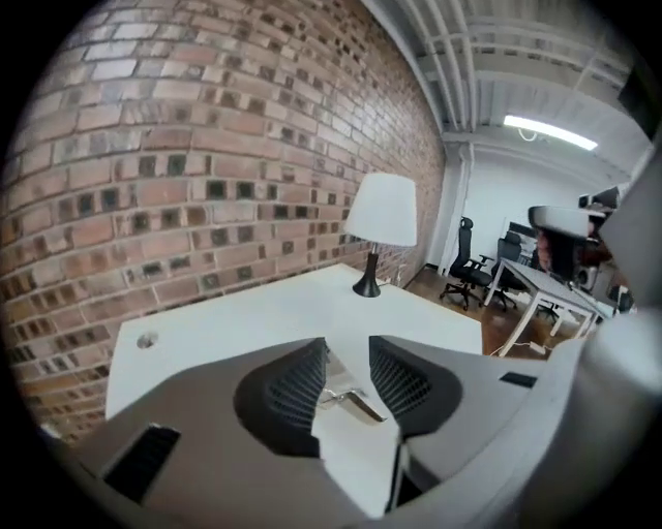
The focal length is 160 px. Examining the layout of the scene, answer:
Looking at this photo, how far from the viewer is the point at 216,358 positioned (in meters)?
0.213

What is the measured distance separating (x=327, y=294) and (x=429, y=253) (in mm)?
3237

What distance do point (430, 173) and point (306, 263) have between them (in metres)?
1.934

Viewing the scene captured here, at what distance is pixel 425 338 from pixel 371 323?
138 millimetres

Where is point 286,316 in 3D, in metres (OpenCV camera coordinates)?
(-0.126, 0.136, 0.355)

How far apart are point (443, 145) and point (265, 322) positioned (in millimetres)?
3158

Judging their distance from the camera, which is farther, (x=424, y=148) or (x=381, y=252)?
(x=424, y=148)

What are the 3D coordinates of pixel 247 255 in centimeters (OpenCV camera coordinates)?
(-26.0, -1.5, 41.3)

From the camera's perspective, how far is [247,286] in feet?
1.436

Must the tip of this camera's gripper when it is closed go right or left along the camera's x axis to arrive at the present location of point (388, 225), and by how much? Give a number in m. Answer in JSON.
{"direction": "right", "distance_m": 0.107}

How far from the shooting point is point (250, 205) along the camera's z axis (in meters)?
0.375

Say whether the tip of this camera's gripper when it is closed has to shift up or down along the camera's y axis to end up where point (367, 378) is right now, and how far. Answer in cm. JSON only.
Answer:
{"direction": "down", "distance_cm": 15.1}

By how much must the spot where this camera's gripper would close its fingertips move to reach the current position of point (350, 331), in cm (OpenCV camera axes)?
(2.0, 10.8, 22.8)

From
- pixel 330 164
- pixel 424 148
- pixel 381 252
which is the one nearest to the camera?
pixel 330 164

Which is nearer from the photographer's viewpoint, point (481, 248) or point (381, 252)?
point (381, 252)

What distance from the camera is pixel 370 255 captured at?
0.468 m

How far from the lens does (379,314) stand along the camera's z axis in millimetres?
404

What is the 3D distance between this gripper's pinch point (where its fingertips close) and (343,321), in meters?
0.272

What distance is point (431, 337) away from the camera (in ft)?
1.081

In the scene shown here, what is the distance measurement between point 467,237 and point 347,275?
77.82 inches

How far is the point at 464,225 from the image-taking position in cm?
169.8

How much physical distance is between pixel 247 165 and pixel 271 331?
0.406 meters

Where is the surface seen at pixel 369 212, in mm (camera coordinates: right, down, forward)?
(75, -115, 356)

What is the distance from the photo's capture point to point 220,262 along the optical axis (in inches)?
14.12

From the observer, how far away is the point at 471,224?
5.491 feet

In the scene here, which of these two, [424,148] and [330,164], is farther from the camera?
[424,148]

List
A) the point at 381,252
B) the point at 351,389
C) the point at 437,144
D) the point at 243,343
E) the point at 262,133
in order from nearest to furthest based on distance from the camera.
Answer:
the point at 351,389, the point at 243,343, the point at 262,133, the point at 381,252, the point at 437,144
